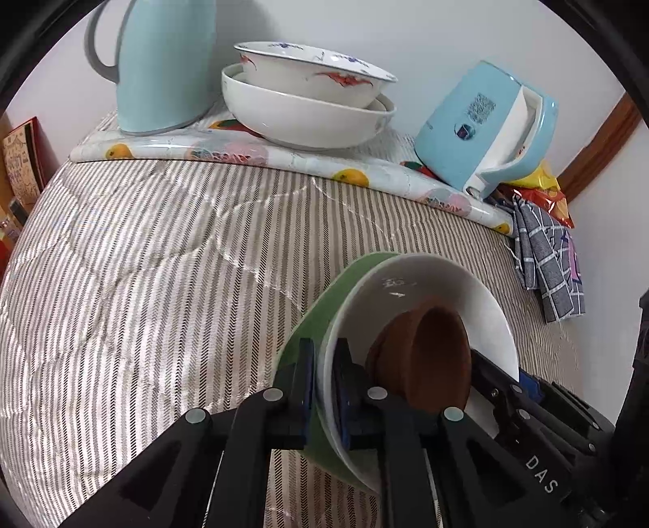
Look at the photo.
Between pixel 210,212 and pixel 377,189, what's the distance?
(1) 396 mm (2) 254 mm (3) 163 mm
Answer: 3
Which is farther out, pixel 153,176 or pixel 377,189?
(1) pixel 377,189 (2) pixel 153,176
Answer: 1
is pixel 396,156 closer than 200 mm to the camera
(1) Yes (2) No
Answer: 2
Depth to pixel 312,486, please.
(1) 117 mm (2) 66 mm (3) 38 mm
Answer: 1
